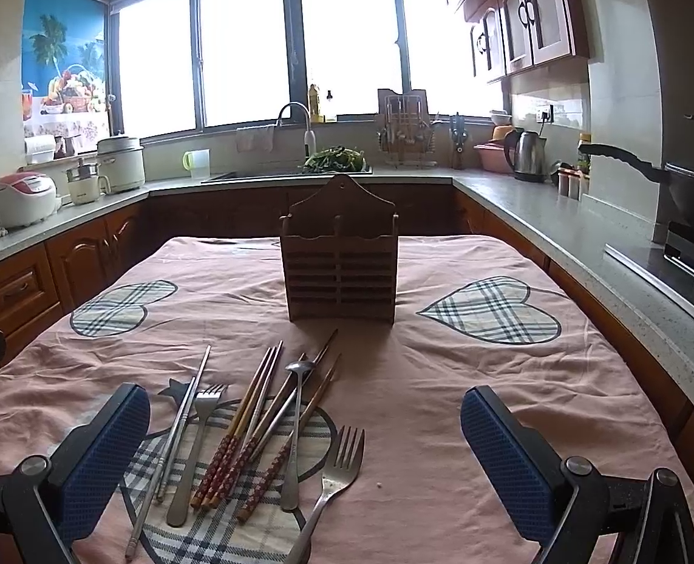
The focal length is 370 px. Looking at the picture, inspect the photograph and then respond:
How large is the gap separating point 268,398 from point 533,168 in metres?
1.56

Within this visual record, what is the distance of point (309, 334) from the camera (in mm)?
459

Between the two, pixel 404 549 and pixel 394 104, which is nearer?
pixel 404 549

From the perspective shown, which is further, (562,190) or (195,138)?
(195,138)

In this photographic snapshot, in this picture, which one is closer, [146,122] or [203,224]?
[203,224]

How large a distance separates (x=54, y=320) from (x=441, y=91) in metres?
2.32

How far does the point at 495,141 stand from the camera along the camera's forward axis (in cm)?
175.3

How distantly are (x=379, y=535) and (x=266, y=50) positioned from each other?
8.159 feet

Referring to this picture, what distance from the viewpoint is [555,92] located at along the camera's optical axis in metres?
1.41

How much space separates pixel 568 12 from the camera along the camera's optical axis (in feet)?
2.40

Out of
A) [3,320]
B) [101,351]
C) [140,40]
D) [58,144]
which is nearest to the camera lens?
[101,351]

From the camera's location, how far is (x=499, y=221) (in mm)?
960

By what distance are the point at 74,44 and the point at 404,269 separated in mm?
2513

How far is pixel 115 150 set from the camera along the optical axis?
1571 millimetres

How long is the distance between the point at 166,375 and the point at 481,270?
0.53 meters

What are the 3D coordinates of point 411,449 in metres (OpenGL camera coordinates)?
(0.056, -0.137, -0.283)

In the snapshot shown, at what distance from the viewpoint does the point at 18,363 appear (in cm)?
34.9

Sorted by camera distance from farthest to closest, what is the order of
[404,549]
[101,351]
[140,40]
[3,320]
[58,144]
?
[140,40]
[58,144]
[3,320]
[101,351]
[404,549]

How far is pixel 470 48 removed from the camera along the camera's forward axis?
1743mm

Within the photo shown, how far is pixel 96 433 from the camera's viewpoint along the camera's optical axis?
7.2 centimetres

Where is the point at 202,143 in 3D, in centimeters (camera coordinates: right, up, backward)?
(-86.5, 85.1, -205.0)

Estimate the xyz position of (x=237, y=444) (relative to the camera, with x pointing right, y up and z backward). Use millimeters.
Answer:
(-89, -138, -284)

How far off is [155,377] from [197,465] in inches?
5.48
